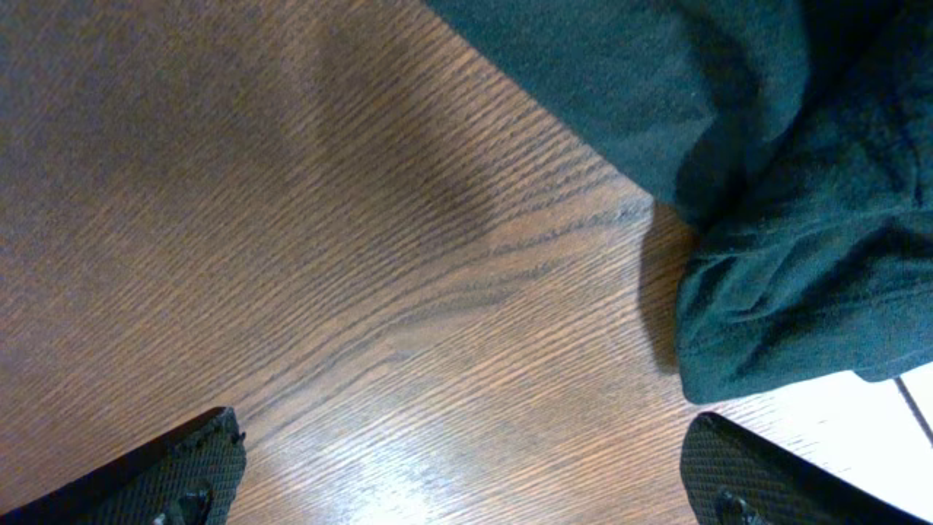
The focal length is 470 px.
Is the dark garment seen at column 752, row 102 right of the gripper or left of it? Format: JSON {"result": "right"}
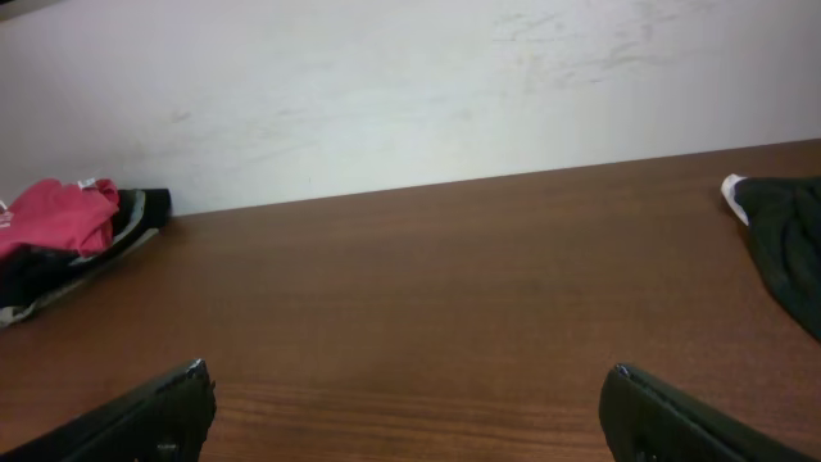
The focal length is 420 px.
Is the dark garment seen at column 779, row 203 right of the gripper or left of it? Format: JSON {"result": "right"}
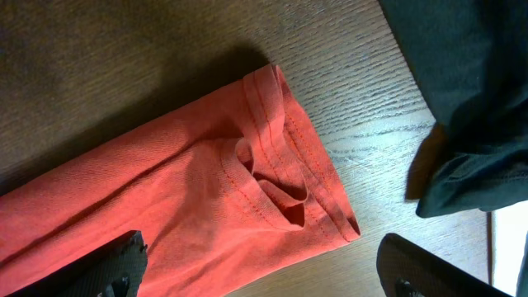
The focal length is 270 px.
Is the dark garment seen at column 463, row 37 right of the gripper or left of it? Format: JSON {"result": "right"}
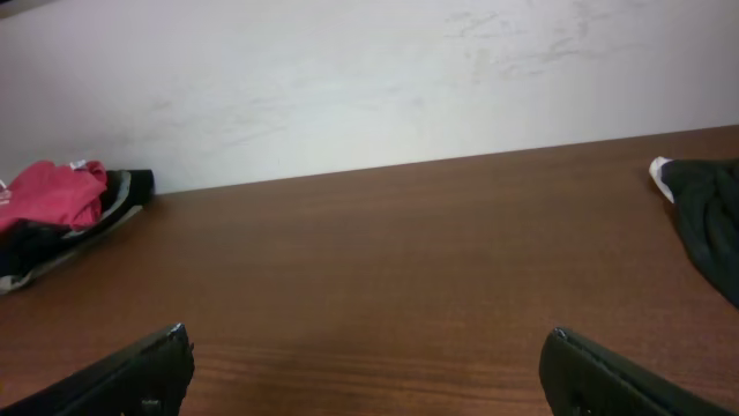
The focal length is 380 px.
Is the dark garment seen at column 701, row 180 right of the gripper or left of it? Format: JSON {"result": "right"}
